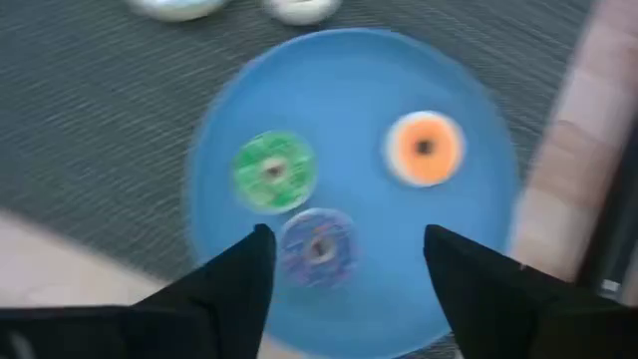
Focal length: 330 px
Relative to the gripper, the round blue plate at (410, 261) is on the right.
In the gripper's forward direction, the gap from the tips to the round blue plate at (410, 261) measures 85 millimetres.
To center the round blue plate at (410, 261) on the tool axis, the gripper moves 48 millimetres to the right and 67 millimetres down.
